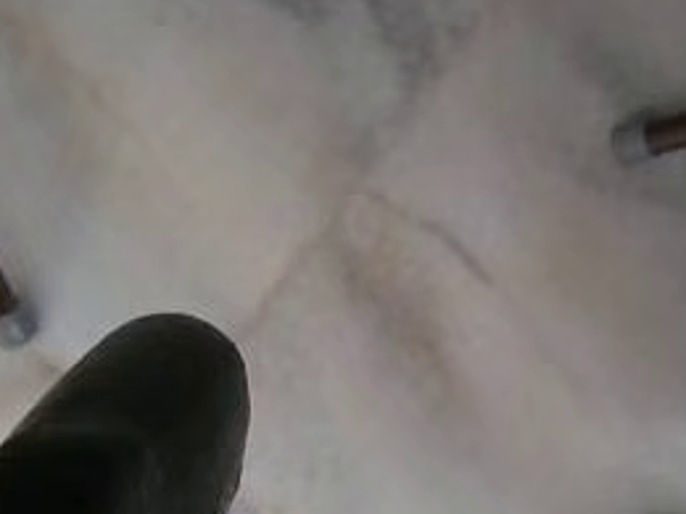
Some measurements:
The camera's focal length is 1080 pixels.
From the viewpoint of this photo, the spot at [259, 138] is 27 inches away.
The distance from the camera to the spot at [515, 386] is 25 inches.
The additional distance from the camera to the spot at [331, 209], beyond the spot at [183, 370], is 23 inches.
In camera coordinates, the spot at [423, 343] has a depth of 26 inches.
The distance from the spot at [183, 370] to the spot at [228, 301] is 23 inches.
